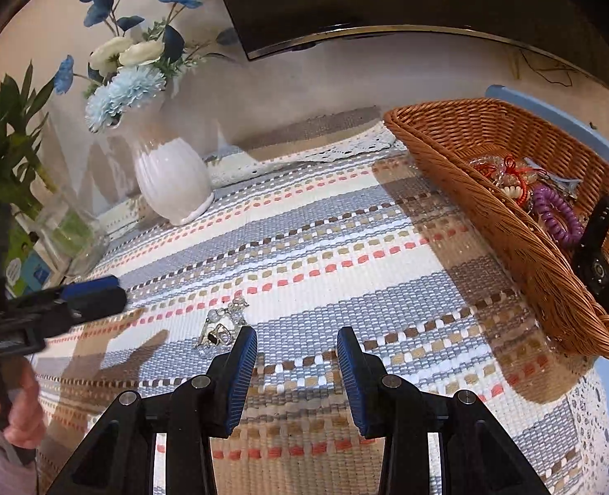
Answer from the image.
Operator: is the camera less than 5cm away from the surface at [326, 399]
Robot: No.
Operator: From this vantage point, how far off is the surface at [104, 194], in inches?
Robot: Roughly 15.4in from the viewpoint.
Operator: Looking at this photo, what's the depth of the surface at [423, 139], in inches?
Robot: Looks like 6.6in.
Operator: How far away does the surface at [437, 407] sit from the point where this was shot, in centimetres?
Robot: Close to 6.0cm.
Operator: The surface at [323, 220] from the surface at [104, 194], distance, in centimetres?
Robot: Somewhere around 46.1cm.
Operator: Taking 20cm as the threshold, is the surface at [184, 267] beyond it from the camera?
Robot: Yes.
